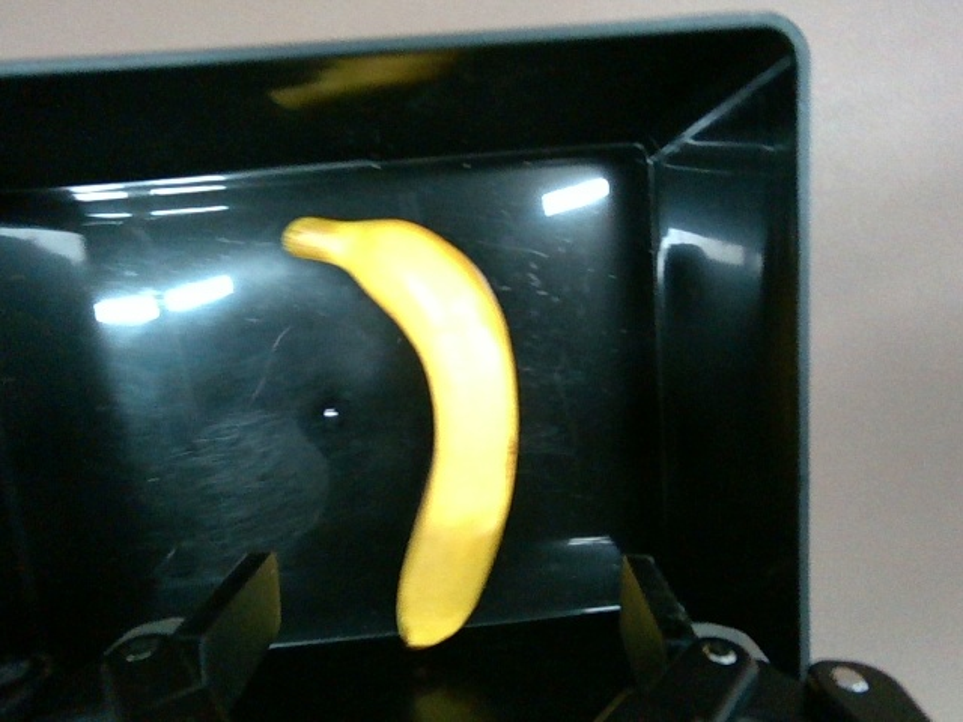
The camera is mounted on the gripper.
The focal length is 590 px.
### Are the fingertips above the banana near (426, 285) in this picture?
no

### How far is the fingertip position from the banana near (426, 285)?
11.3 cm

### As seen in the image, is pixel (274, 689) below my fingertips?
yes

